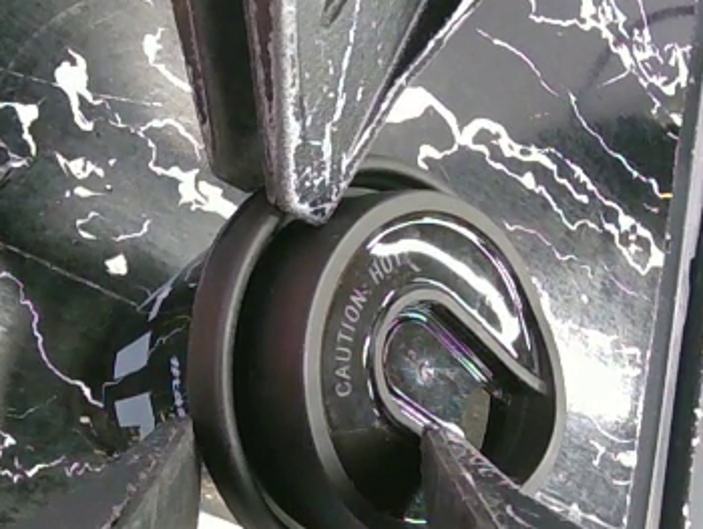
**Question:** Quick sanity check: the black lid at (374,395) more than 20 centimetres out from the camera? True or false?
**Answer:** False.

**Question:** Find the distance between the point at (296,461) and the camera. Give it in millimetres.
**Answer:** 134 millimetres.

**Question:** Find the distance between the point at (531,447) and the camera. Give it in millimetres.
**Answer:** 163 millimetres.

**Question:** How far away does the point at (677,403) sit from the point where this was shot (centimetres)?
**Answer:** 40.1 centimetres.

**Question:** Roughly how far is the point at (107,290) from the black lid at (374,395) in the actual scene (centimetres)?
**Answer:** 11.3 centimetres.

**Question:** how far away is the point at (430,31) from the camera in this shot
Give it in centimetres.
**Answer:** 14.4 centimetres.

